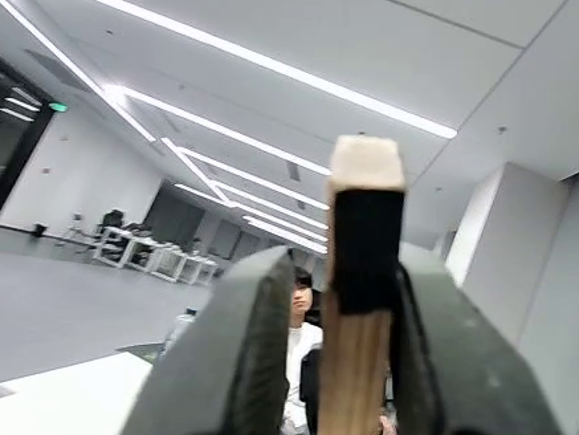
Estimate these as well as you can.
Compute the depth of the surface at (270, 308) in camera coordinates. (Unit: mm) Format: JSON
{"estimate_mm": 75}
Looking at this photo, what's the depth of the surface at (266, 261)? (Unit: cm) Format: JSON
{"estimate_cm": 8.4}
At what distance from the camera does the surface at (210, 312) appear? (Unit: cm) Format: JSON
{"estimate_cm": 6.9}
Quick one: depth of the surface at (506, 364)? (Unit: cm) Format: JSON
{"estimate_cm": 5.9}
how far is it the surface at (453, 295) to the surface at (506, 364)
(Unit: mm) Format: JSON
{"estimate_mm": 17}
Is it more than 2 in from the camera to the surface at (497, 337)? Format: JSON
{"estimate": true}
